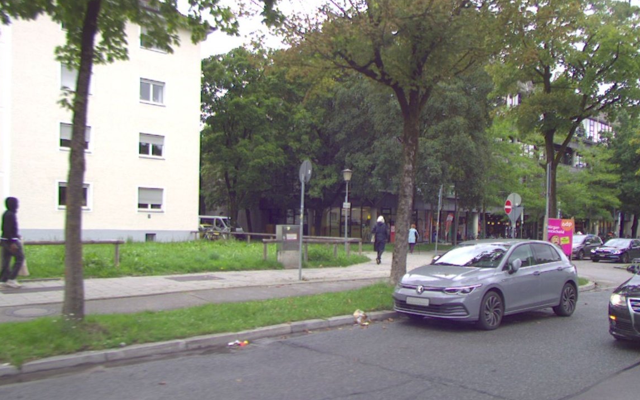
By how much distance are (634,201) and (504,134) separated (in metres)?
28.1

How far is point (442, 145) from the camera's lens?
29463 mm

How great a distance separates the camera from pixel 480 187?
32.6 metres

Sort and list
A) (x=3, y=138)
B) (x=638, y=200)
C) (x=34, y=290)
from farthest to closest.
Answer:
(x=638, y=200) → (x=3, y=138) → (x=34, y=290)

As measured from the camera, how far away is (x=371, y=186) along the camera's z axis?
35479mm

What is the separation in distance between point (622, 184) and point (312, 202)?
3574 centimetres

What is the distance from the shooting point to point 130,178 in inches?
1185

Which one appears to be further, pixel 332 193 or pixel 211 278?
pixel 332 193

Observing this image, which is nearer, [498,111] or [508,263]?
[508,263]

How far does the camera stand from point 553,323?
959 cm

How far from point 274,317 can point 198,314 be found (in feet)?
4.01

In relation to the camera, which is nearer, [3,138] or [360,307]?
[360,307]

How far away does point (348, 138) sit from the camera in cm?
3669

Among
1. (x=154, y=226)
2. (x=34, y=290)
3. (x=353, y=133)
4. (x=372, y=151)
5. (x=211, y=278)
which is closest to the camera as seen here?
(x=34, y=290)

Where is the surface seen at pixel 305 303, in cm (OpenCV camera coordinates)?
(-26, 183, 1013)

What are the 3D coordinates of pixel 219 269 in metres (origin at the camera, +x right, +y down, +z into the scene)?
(-2.76, 1.83, 15.08)

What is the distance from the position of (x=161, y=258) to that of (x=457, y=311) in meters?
9.71

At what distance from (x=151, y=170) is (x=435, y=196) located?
1575cm

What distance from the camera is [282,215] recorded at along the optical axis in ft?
193

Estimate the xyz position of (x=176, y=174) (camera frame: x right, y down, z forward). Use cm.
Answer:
(-832, -138, 3199)

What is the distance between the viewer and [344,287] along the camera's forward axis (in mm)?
12607

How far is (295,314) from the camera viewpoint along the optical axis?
917 cm

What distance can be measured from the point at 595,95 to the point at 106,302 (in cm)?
1436
